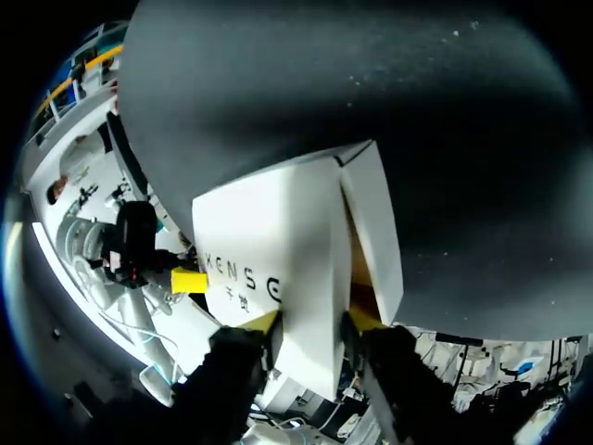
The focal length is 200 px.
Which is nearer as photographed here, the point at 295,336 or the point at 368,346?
the point at 368,346

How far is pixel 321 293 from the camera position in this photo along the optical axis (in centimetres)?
9.2

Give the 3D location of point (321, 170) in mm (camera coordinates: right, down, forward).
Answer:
(5, -28, 78)

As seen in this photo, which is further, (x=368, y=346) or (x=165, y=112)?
(x=165, y=112)

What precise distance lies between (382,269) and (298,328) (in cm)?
6.0

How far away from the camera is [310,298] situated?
0.10 metres

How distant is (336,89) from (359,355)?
5.21 inches

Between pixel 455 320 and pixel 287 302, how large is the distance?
17.7 cm

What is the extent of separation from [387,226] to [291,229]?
2.26 inches

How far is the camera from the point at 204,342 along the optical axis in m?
2.70

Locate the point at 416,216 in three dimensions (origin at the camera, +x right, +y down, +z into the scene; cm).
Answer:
(6.7, -1.3, 11.0)

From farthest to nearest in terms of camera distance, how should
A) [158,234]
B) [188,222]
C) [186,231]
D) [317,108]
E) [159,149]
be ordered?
[158,234] → [186,231] → [188,222] → [159,149] → [317,108]

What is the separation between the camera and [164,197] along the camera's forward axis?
447 mm

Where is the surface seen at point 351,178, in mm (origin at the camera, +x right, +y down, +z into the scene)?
(17, -24, 77)

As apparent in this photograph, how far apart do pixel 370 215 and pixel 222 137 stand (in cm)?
15.3

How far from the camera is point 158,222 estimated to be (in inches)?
79.77

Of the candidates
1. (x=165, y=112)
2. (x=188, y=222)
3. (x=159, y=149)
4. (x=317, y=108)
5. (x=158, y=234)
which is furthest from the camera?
(x=158, y=234)

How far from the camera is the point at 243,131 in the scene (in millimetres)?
136

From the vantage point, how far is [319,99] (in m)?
0.09

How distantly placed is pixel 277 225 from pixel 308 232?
0.02m

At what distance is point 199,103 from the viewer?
0.439ft

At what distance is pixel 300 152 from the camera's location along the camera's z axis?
0.12m

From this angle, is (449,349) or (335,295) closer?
(335,295)
